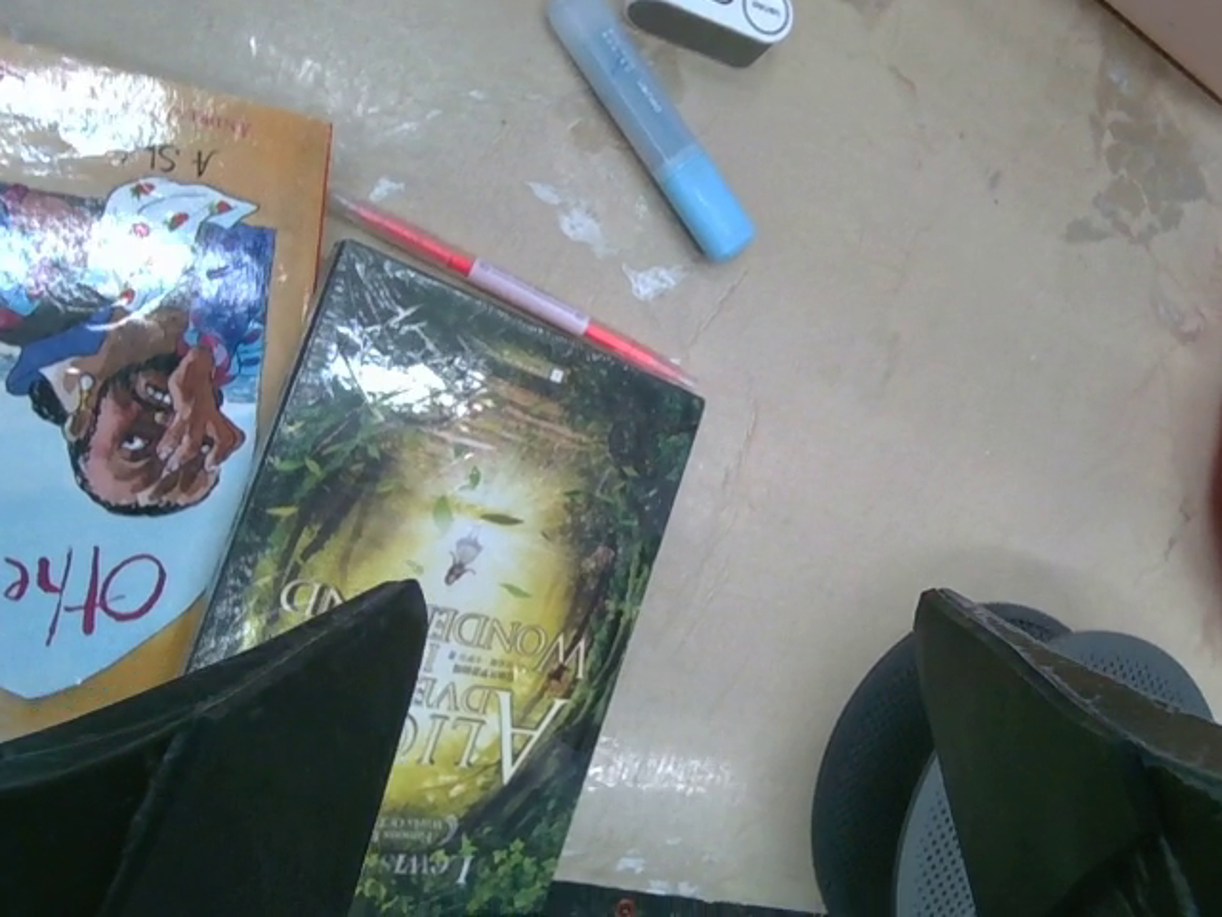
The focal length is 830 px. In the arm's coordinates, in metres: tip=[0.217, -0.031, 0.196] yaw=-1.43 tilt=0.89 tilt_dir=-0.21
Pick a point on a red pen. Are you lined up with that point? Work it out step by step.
Red pen: pixel (545, 306)
Spot straight below the gripper: (510, 520)
Gap right in the picture ≈ 0.017 m
Gap up in the picture ≈ 0.081 m
Picture right, in the arm's axes = (cos(yaw), sin(yaw)) = (cos(-1.43), sin(-1.43)) = (0.140, -0.990)
Picture up, in the arm's axes = (-sin(yaw), cos(yaw)) = (0.990, 0.140)
Move = gap right × picture right + gap up × picture up = 0.017 × (0.140, -0.990) + 0.081 × (0.990, 0.140) = (0.083, -0.005) m
Target = tip + move = (0.217, -0.031) + (0.083, -0.005) = (0.300, -0.036) m
Distance to move = √(0.083² + (-0.005)²) = 0.083 m
Lined up (within 0.02 m)? 0.083 ≥ 0.02, so no
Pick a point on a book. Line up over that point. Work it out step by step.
Book: pixel (476, 457)
Spot straight below the gripper: (510, 520)
Gap right in the picture ≈ -0.013 m
Gap up in the picture ≈ 0.023 m
Picture right, in the arm's axes = (cos(yaw), sin(yaw)) = (cos(-1.43), sin(-1.43)) = (0.140, -0.990)
Picture up, in the arm's axes = (-sin(yaw), cos(yaw)) = (0.990, 0.140)
Move = gap right × picture right + gap up × picture up = -0.013 × (0.140, -0.990) + 0.023 × (0.990, 0.140) = (0.021, 0.016) m
Target = tip + move = (0.217, -0.031) + (0.021, 0.016) = (0.238, -0.015) m
Distance to move = √(0.021² + 0.016²) = 0.026 m
Lined up before moving (within 0.02 m)? 0.026 ≥ 0.02, so no
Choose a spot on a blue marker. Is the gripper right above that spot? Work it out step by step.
Blue marker: pixel (673, 138)
Spot straight below the gripper: (510, 520)
Gap right in the picture ≈ 0.065 m
Gap up in the picture ≈ 0.150 m
Picture right, in the arm's axes = (cos(yaw), sin(yaw)) = (cos(-1.43), sin(-1.43)) = (0.140, -0.990)
Picture up, in the arm's axes = (-sin(yaw), cos(yaw)) = (0.990, 0.140)
Move = gap right × picture right + gap up × picture up = 0.065 × (0.140, -0.990) + 0.150 × (0.990, 0.140) = (0.158, -0.043) m
Target = tip + move = (0.217, -0.031) + (0.158, -0.043) = (0.375, -0.074) m
Distance to move = √(0.158² + (-0.043)²) = 0.164 m
Lined up (within 0.02 m)? 0.164 ≥ 0.02, so no
